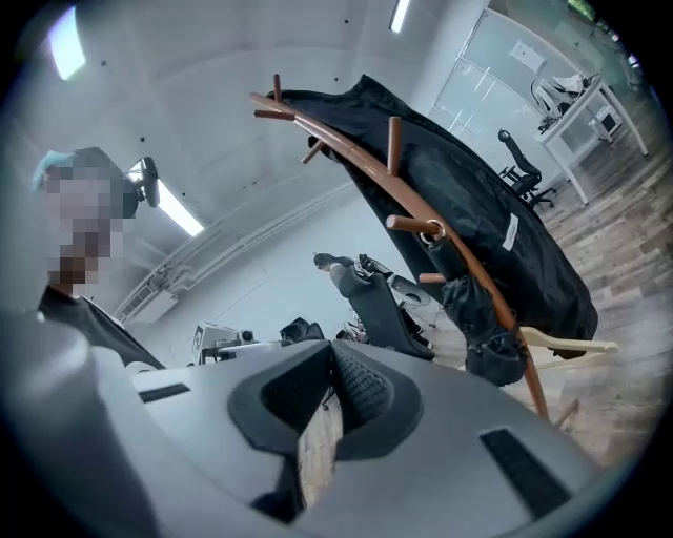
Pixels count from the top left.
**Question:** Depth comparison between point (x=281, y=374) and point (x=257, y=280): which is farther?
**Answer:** point (x=257, y=280)

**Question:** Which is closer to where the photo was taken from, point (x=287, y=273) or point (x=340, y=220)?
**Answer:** point (x=287, y=273)

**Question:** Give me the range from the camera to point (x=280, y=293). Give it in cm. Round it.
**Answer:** 297

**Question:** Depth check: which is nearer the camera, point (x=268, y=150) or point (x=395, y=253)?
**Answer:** point (x=268, y=150)

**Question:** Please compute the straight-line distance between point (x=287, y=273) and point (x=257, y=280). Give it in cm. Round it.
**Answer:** 63

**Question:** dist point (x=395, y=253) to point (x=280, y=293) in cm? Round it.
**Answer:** 269

